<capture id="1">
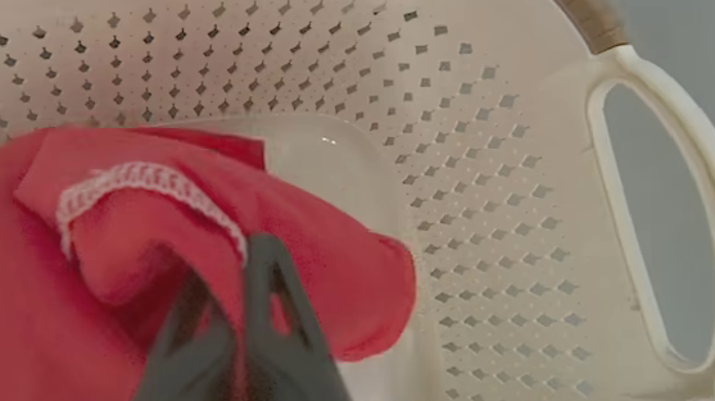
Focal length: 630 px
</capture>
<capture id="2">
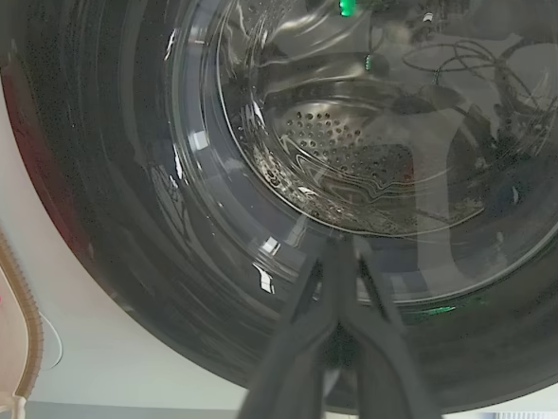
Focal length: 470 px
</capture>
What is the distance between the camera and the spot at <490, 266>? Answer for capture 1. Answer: roughly 25.2 cm
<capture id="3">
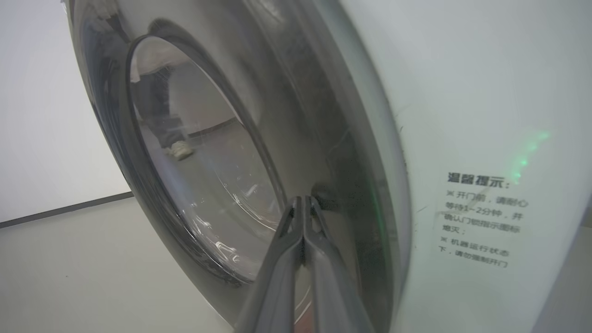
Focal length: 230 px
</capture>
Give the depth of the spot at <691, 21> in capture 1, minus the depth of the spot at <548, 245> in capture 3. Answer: 35.7 cm
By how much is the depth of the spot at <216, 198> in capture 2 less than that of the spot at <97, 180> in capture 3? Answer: 88.8 cm
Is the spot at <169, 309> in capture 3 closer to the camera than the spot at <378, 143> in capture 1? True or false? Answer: false
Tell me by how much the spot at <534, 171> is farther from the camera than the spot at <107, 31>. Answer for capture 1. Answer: roughly 4.3 cm
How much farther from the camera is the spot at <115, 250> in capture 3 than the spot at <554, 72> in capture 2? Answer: 64.3 cm
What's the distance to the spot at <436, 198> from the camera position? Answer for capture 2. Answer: roughly 33.6 cm
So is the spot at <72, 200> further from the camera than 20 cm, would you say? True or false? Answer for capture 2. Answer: true
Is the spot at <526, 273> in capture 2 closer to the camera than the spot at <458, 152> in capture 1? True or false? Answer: false
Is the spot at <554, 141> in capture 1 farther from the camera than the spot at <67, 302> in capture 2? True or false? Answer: false
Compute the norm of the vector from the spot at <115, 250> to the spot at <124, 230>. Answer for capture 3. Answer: roughly 15.1 cm
